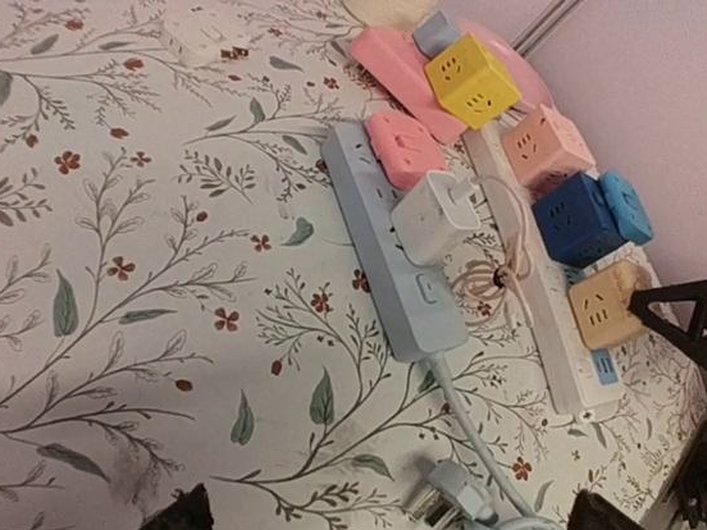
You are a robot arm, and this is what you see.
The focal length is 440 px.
Operator: Which way in the image would the pink cube-shaped plug at (x=544, y=147) need to slide to cover the light blue power strip at (x=423, y=323), left or right?
Robot: left
Operator: After a 180-degree roll of the camera about its lens axis, is the white plug at (x=432, y=223) pictured to the right or left of the pink cube-shaped plug at (x=544, y=147)?
Robot: right
Operator: If the two objects switched spots, which would shift right in the camera's view, the white plug at (x=432, y=223) or the socket strip at (x=582, y=377)?
Robot: the white plug
Operator: Someone who gets it right says the socket strip at (x=582, y=377) is on which side of the gripper in the camera view, right or left?
Robot: right
Operator: Scanning the photo from top to bottom, do you reach the white plug at (x=432, y=223) after the socket strip at (x=582, y=377)?
Robot: no
